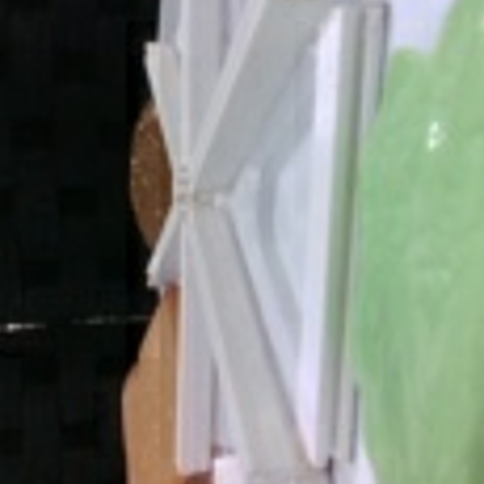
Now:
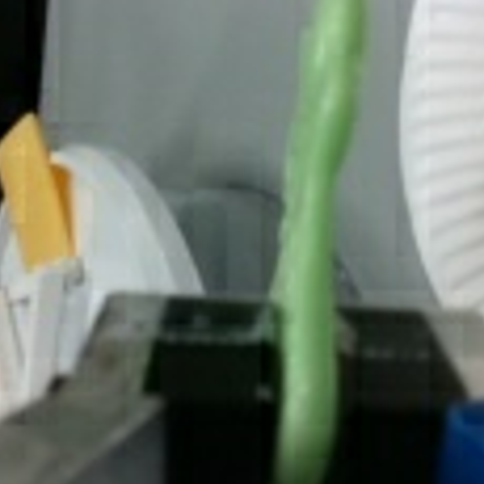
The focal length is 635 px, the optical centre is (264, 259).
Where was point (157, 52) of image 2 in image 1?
out of view
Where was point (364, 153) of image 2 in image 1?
out of view
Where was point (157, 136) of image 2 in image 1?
out of view
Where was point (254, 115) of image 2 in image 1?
out of view
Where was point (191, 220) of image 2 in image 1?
out of view
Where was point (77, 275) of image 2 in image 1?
out of view
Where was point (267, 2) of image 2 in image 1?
out of view
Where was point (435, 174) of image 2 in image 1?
out of view
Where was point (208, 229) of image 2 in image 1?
out of view
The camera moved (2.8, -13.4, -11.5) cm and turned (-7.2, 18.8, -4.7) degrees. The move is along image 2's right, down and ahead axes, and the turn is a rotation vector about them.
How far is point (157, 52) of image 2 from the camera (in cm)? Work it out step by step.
Match in image 1: out of view, so can't triangulate
Depth ≈ 38.6 cm
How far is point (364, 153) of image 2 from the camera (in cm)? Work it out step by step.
Match in image 1: out of view, so can't triangulate
Depth ≈ 26.0 cm
